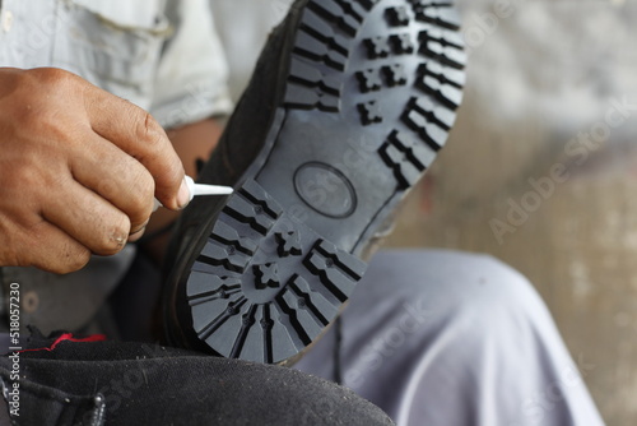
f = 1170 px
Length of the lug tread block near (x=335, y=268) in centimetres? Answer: 2.7 cm
